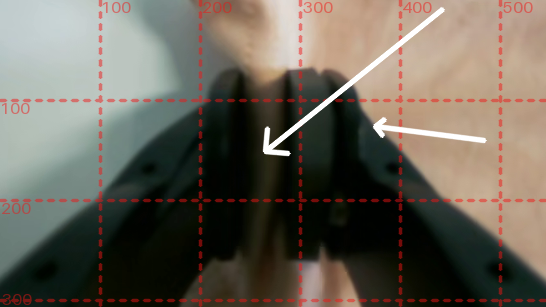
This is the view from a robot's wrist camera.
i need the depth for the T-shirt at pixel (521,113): 12.3 cm
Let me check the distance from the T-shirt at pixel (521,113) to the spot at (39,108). 13.8 cm
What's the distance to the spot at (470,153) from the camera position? 12.1 cm
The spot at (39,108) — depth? 12.9 cm
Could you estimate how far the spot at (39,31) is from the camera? 13.3 cm
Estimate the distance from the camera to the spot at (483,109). 12.2 cm
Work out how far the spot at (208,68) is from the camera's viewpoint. 12.7 cm
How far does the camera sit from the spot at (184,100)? 12.6 cm
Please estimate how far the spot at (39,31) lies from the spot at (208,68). 5.4 cm
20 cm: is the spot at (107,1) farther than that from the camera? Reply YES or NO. NO
